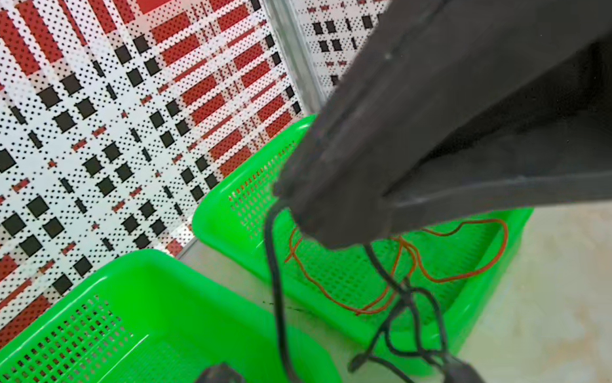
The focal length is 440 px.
What distance separates the point at 120,88 from the point at 573,290? Answer in centimetres. Return JSON.
Answer:
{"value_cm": 60.0}
how far apart the point at 419,361 and the point at 346,223
Answer in centimetres. Return JSON.
Answer:
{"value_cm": 33.5}
From the camera's point of view, which is nearer: the point at 573,290 or the point at 105,332? Return JSON.
Answer:
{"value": "point at 573,290"}
Is the point at 419,361 less than 23 cm out from the lens? Return JSON.
Answer:
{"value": false}
Quick one: how much further out is the point at 167,208 than the point at 120,88? Answer in centimetres. Return JSON.
Answer:
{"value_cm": 9.4}
So how far away from us is the point at 346,223 in this picture? Answer in centimetres. Return JSON.
Answer:
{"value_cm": 7.9}
Let me know whether the point at 56,330 is farther from the camera than 24 cm. Return JSON.
Answer:
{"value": true}
How far would I have to move to get from the point at 105,332 to the point at 56,330 in a straight line? Answer in centimetres. Return JSON.
Answer:
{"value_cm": 5.1}
